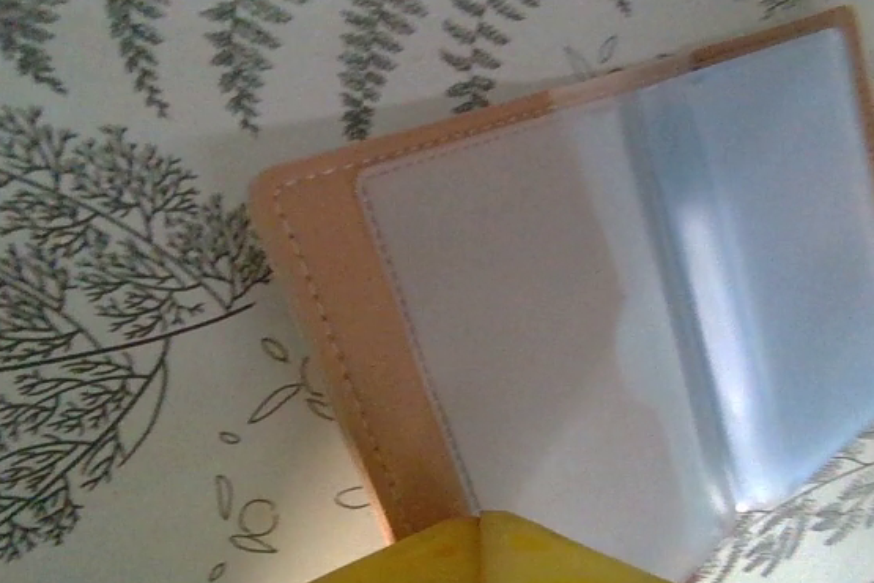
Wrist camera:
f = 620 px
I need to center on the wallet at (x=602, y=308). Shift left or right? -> right
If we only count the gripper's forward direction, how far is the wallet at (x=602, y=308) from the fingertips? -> 3.9 centimetres
